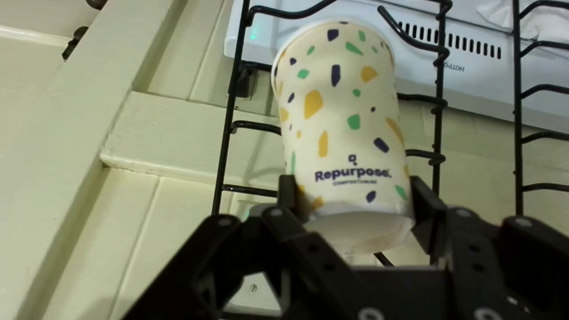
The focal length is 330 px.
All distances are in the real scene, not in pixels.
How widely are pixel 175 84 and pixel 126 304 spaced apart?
0.913 ft

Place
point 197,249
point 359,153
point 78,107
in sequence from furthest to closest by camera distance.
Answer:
point 78,107 → point 359,153 → point 197,249

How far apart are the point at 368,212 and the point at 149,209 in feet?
0.91

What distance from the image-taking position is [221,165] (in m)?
0.31

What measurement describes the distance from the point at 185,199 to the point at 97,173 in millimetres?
98

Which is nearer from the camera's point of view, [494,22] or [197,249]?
[197,249]

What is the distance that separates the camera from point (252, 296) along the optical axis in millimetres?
312

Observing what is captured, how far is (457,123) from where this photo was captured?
0.47 m

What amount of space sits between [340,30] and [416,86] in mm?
296

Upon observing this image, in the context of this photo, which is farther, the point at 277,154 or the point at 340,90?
the point at 277,154

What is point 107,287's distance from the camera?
30.1 cm

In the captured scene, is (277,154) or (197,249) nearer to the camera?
(197,249)

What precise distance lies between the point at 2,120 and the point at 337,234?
57.6 cm

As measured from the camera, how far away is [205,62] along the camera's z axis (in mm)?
473

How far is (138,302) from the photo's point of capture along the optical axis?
0.266ft

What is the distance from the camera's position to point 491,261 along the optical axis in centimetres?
9.0

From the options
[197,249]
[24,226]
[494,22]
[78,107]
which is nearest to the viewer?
[197,249]

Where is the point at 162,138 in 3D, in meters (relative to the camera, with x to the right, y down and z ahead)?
(-0.142, -0.026, 0.373)

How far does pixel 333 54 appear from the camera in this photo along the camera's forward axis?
0.17m

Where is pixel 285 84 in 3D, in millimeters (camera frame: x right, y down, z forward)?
(-1, -43, 183)

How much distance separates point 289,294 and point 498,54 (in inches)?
19.59

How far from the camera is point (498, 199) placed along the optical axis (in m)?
0.41

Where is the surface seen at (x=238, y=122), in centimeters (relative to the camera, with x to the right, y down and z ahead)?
(-4.3, -3.5, 29.4)
